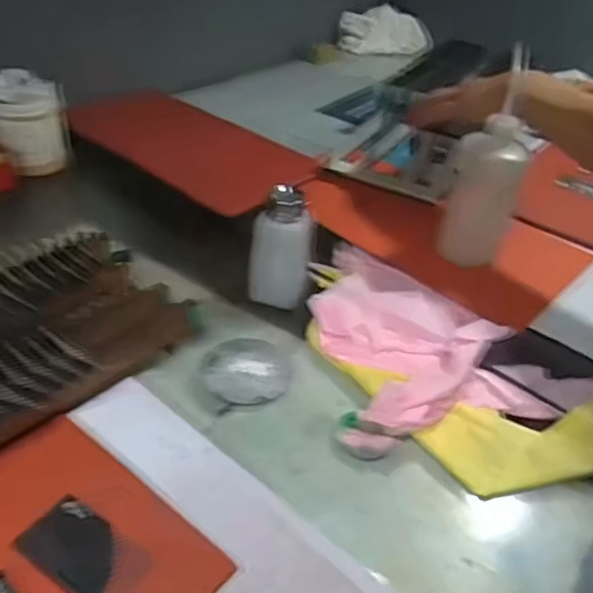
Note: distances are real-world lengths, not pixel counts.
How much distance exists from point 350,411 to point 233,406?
4.21 inches

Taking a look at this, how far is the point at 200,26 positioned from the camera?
1525mm

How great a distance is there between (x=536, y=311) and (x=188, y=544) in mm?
422

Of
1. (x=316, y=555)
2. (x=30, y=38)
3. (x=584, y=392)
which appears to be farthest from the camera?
(x=30, y=38)

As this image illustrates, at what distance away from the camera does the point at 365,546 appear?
1.422 ft

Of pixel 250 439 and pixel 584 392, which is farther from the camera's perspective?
pixel 584 392

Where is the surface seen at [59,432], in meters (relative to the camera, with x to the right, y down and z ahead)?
(-0.195, 0.112, 0.485)

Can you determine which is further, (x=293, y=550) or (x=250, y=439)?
(x=250, y=439)

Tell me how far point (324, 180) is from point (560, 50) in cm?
85.9

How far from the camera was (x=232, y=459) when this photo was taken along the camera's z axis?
1.598 feet

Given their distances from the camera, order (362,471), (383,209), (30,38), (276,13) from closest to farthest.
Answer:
1. (362,471)
2. (383,209)
3. (30,38)
4. (276,13)

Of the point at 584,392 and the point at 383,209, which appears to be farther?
the point at 383,209

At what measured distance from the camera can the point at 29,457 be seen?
1.524 feet

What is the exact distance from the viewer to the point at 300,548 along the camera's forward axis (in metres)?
0.43

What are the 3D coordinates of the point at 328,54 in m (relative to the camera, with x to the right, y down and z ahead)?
(0.074, -0.550, 1.339)

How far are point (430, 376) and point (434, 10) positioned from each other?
1.15m

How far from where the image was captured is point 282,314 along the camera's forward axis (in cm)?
63.9

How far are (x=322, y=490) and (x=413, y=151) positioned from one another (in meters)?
0.54

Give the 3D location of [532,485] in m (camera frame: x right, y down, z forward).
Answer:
(0.192, 0.154, 0.482)

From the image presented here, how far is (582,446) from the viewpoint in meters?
0.51

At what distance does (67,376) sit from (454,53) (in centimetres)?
105.3

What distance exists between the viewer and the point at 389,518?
45.3 centimetres

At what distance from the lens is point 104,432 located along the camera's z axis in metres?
0.49
